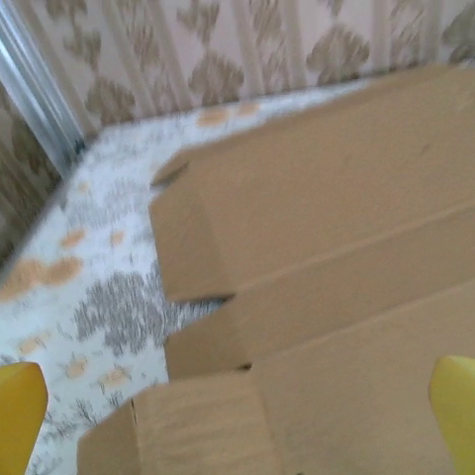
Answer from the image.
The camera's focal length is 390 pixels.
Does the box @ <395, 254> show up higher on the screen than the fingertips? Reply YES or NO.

YES.

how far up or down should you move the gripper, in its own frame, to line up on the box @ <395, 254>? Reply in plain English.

Move 3.9 centimetres down.

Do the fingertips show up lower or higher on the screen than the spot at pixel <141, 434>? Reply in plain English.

In the shot, the fingertips appear higher than the spot at pixel <141, 434>.

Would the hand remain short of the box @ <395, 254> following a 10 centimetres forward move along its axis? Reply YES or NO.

YES

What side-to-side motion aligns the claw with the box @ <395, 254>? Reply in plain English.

From here, 9.8 centimetres to the right.

